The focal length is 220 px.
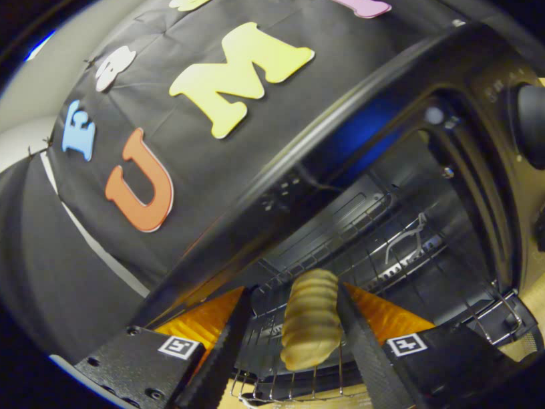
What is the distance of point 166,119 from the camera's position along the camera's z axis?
0.50m

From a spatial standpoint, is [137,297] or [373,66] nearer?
[373,66]

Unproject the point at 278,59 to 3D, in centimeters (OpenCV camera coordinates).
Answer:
(0.1, -37.7, 39.1)

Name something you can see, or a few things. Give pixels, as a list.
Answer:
- rack (370, 254)
- oven (397, 180)
- bread (311, 317)

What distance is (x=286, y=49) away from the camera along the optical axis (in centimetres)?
37.9

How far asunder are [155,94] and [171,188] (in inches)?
13.35

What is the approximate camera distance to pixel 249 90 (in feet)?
1.40

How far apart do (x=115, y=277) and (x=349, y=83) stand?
97.3 centimetres

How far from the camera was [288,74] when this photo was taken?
15.49 inches

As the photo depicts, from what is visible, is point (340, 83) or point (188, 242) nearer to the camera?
point (340, 83)

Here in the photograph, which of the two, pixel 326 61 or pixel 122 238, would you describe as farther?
pixel 122 238

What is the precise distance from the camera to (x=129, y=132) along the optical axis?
1.795 ft

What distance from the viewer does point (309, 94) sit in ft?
1.28

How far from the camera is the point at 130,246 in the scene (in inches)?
24.41

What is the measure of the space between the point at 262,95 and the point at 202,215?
34.7cm

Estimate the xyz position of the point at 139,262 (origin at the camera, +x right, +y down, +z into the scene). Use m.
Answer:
(-0.458, 0.219, 0.624)

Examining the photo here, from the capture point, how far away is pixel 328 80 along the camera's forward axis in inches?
14.65

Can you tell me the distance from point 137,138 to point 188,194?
0.28 meters
